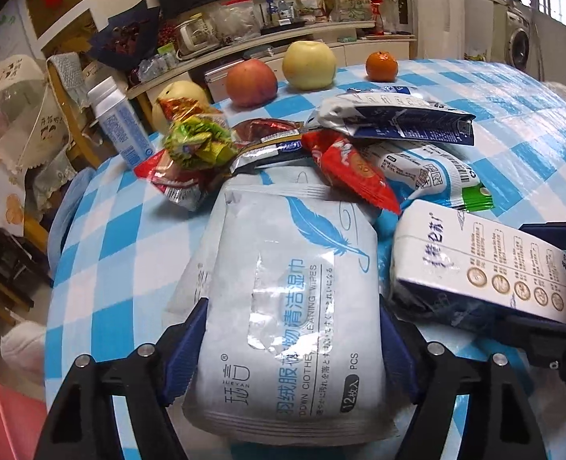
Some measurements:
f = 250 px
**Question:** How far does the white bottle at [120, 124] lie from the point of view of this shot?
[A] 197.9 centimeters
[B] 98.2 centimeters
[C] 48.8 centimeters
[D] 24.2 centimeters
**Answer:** D

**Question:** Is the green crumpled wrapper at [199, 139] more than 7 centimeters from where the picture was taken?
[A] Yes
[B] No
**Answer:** A

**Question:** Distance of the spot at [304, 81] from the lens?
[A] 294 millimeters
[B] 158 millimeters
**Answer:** A

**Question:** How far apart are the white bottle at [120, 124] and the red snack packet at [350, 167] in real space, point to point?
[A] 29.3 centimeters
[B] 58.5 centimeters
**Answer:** A

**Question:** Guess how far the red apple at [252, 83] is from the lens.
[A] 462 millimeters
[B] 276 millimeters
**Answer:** B

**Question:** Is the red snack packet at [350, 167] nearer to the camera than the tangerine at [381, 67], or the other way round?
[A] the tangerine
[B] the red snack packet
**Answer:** B

